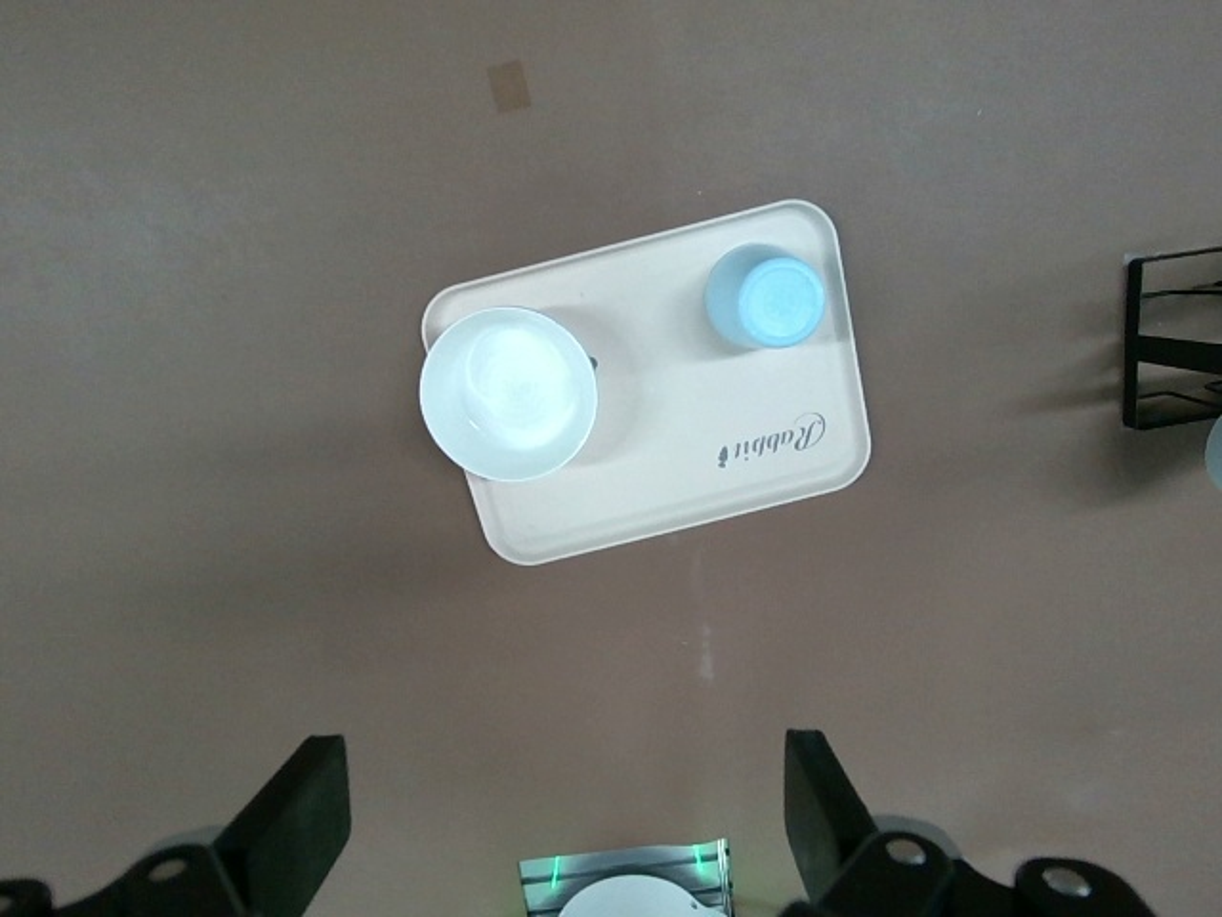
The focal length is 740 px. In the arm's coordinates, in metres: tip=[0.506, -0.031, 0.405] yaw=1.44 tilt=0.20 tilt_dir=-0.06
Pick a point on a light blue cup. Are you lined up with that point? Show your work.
Light blue cup: at (766, 297)
Where the gripper would land: (593, 410)
Error right in the picture ≈ 0.109 m
Error up in the picture ≈ 0.075 m
Picture right, in the arm's axes = (cos(yaw), sin(yaw)) = (cos(1.44), sin(1.44)) = (0.130, 0.991)
Picture up, in the arm's axes = (-sin(yaw), cos(yaw)) = (-0.991, 0.130)
Move = error right × picture right + error up × picture up = 0.109 × (0.130, 0.991) + 0.075 × (-0.991, 0.130) = (-0.060, 0.118) m
Target = tip + move = (0.506, -0.031) + (-0.060, 0.118) = (0.446, 0.087) m
Distance to move = √((-0.060)² + 0.118²) = 0.132 m
Lined up (within 0.02 m)? 0.132 ≥ 0.02, so no
